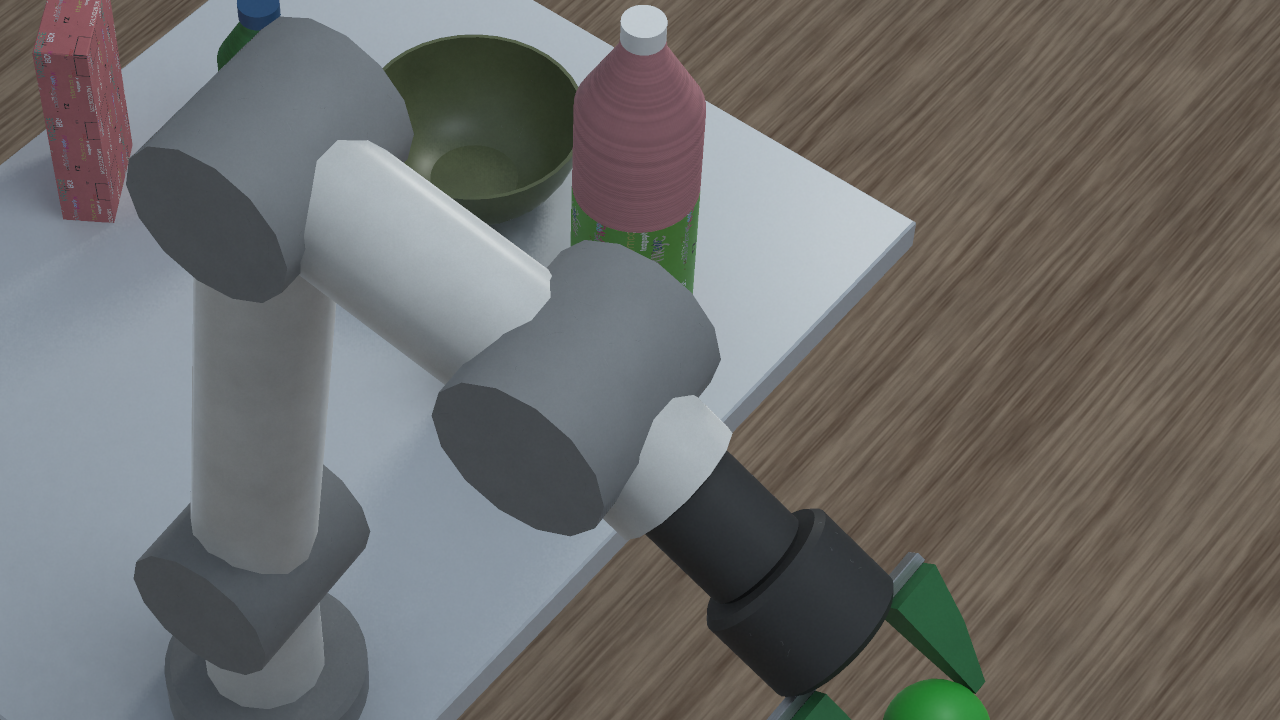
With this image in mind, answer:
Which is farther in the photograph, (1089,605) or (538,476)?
(1089,605)

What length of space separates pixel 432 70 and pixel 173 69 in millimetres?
213

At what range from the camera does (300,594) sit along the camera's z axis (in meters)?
1.754

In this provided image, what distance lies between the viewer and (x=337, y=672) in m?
1.873

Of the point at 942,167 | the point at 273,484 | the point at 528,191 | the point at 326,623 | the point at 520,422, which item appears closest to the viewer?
the point at 520,422

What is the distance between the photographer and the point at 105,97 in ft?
6.838

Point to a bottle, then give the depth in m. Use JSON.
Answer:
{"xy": [640, 149], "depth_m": 1.893}

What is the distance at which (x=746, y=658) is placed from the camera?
1.449m

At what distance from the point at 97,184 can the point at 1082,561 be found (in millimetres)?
1089

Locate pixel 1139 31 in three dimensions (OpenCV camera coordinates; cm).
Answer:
(55.1, -36.3, 320.7)

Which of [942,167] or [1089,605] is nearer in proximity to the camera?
[1089,605]

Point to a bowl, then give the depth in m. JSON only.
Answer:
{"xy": [487, 121], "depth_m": 2.209}

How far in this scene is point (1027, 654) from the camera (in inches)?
106.09

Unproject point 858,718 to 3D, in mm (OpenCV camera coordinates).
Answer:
(199, 327, 2646)

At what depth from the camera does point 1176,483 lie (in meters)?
2.823

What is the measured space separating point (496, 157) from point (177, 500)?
0.383 m

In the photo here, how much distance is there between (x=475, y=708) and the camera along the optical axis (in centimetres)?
263.9

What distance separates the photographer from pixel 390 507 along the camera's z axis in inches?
78.65

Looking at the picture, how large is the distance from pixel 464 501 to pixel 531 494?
0.592 m
